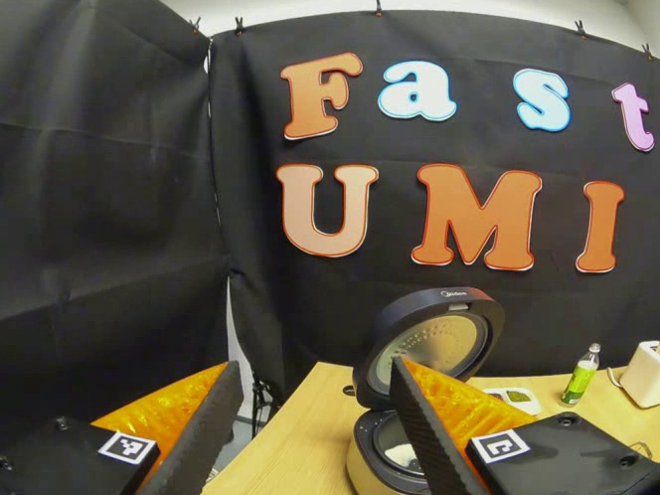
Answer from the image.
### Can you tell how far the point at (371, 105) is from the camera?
32.5 inches, roughly.

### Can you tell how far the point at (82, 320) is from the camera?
20.1 inches, roughly.

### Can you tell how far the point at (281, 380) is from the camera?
46.1 inches, roughly.

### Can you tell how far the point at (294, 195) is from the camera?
37.8 inches, roughly.

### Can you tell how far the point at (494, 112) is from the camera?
28.6 inches, roughly.

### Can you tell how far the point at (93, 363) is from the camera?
20.7 inches, roughly.

